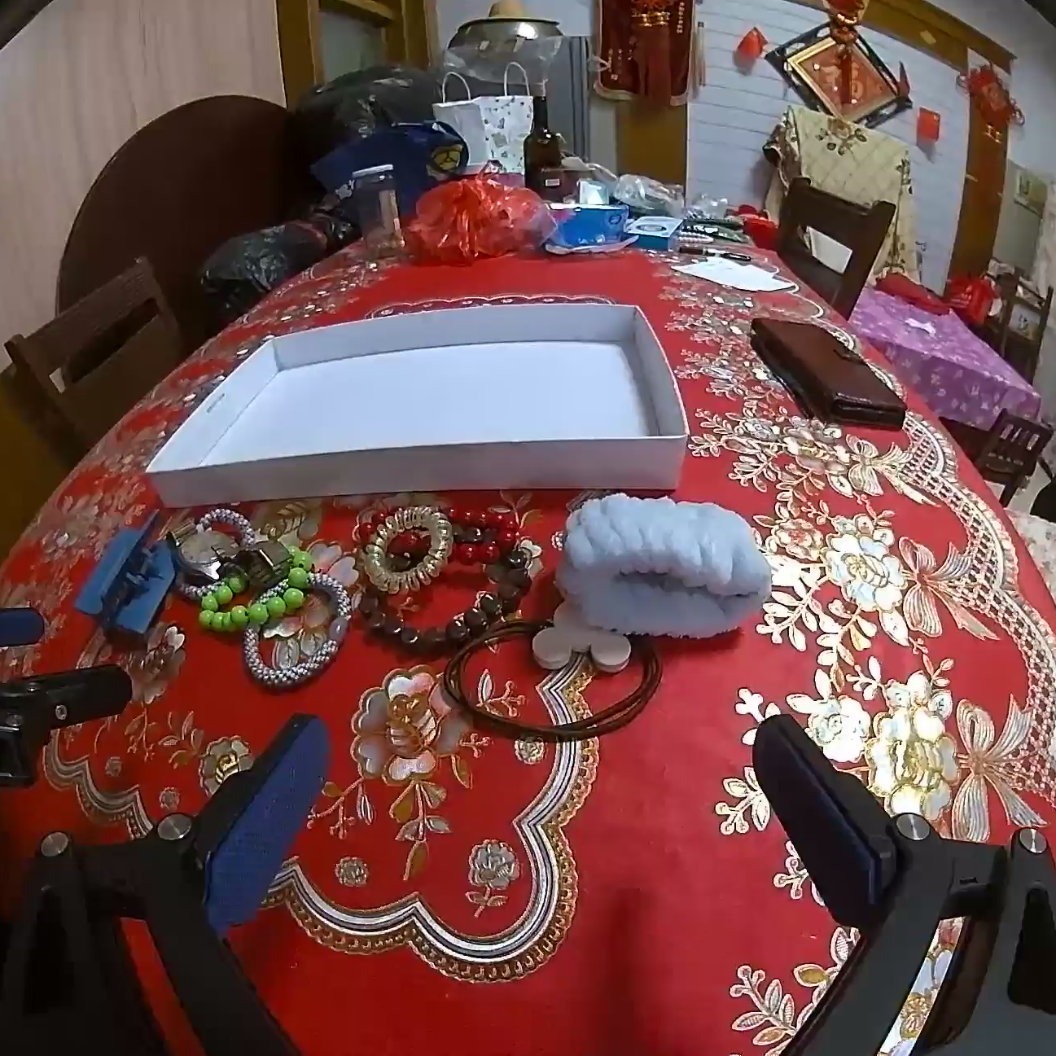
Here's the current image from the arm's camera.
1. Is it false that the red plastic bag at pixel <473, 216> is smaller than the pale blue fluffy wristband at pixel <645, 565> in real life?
Yes
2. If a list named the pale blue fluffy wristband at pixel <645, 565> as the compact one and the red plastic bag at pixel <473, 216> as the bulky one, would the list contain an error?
No
